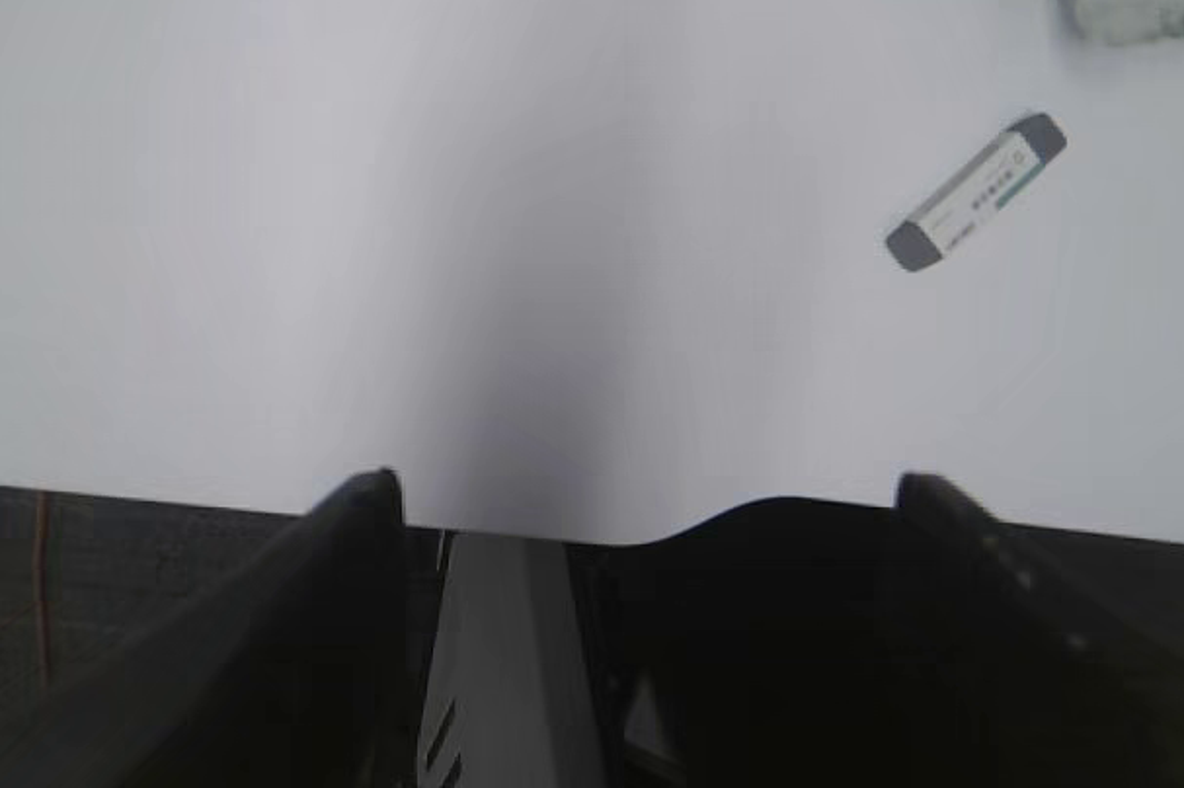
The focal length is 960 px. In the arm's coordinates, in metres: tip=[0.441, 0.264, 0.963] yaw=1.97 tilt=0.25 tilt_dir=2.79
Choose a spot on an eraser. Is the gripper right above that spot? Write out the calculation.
Eraser: at (1011, 162)
Where the gripper would land: (533, 284)
Error right in the image ≈ 0.157 m
Error up in the image ≈ 0.039 m
Image right, in the arm's axes = (cos(yaw), sin(yaw)) = (cos(1.97), sin(1.97)) = (-0.389, 0.921)
Image up, in the arm's axes = (-sin(yaw), cos(yaw)) = (-0.921, -0.389)
Move = error right * image right + error up * image up = 0.157 * (-0.389, 0.921) + 0.039 * (-0.921, -0.389) = (-0.097, 0.129) m
New position = tip + move = (0.441, 0.264) + (-0.097, 0.129) = (0.344, 0.393) m
Length of the move = sqrt((-0.097)^2 + 0.129^2) = 0.161 m
Lined up (within 0.02 m)? 0.161 >= 0.02, so no
